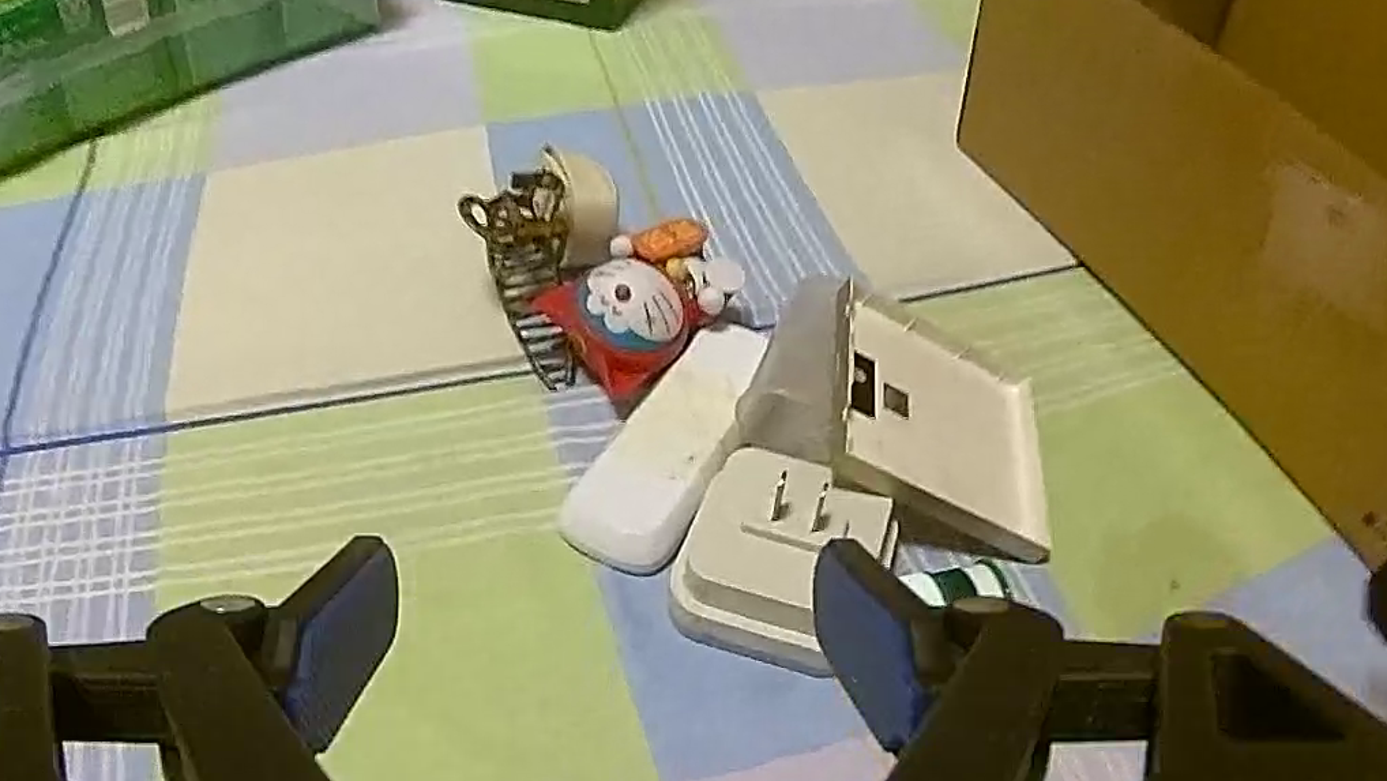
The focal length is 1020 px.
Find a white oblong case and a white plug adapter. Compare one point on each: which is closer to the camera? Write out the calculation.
White oblong case: at (656, 458), depth ~ 33.8 cm
White plug adapter: at (774, 558), depth ~ 29.2 cm
Depths: 29.2 < 33.8
Closer to the camera: white plug adapter
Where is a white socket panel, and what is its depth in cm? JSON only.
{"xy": [939, 425], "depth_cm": 33.9}
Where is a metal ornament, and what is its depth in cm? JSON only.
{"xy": [530, 248], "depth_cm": 39.6}
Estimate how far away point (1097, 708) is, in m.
0.09
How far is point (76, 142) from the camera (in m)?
0.51
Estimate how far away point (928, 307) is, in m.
0.41
